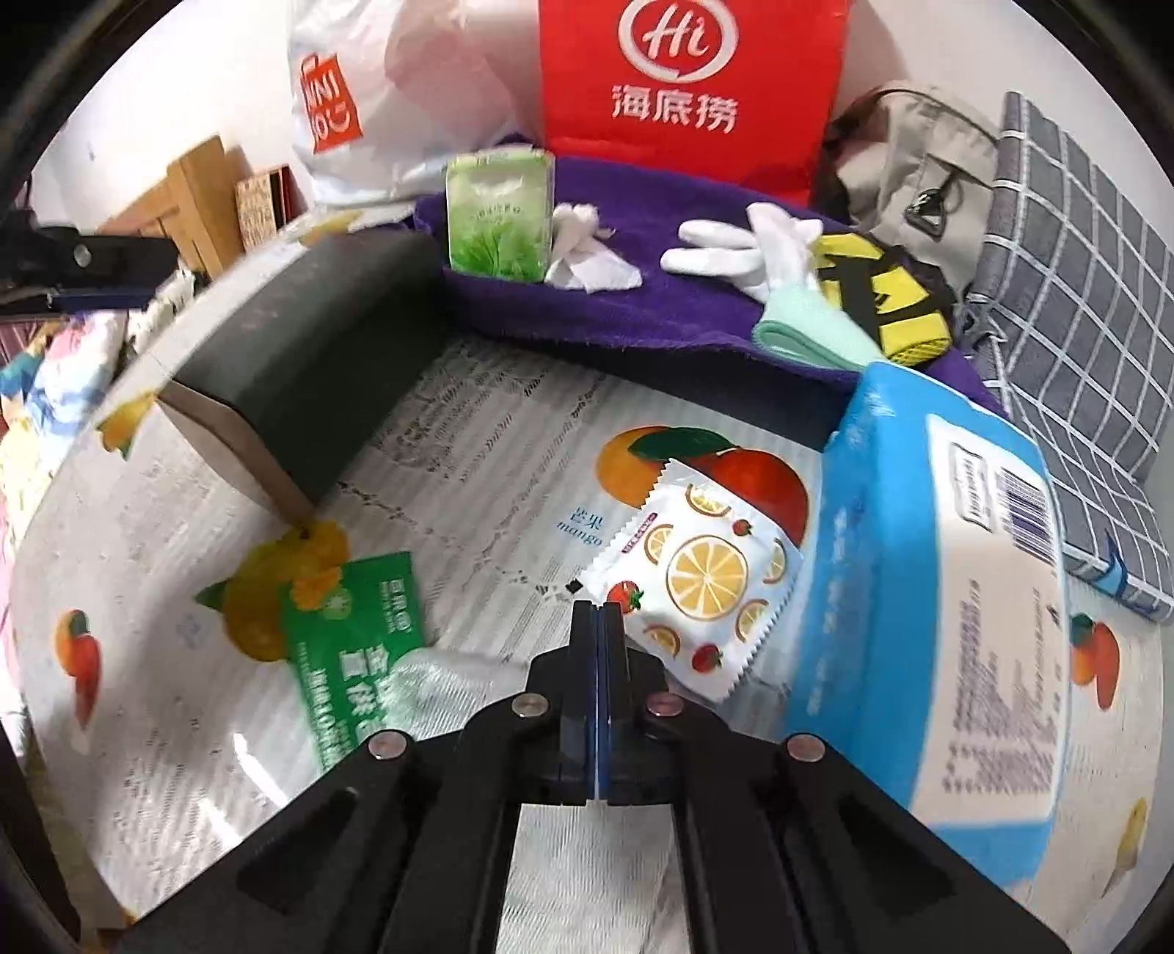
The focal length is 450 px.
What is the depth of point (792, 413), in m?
0.167
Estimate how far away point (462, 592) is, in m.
0.144
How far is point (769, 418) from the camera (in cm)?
17.6
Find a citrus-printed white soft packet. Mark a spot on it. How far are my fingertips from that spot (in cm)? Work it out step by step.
Where the fingertips would meet: at (600, 623), depth ≈ 12.9 cm
Citrus-printed white soft packet: at (698, 571), depth ≈ 14.6 cm
Ahead = object depth - fingertip depth = 14.6 - 12.9 = 1.7 cm
Right of the fingertips ≈ 3.3 cm
Down from the fingertips ≈ -1.3 cm
Distance = √(ahead² + right² + down²) = √(1.7² + 3.3² + (-1.3)²) = 3.9 cm
